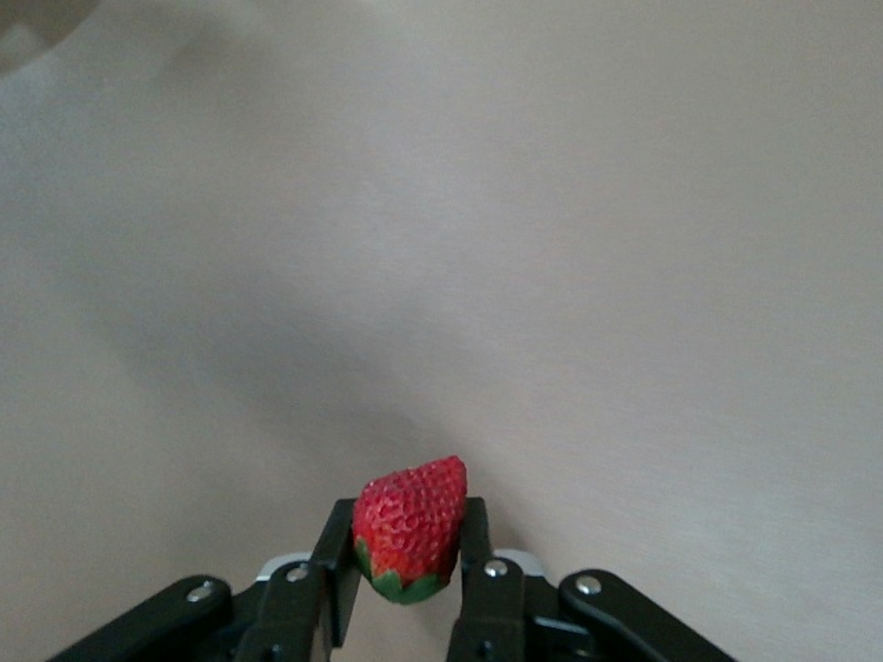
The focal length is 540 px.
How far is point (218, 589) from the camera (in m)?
0.11
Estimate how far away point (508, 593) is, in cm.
10.8
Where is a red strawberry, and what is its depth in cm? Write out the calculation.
Position in the image: (409, 510)
Opposite edges: (409, 469), (409, 603)
Apparent span = 603 − 469 = 134 px
Real span ≈ 3.2 cm
Distance from the camera = focal length × real span ÷ apparent span = 540 × 3.2 ÷ 134 = 12.9 cm
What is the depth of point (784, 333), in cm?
17.9
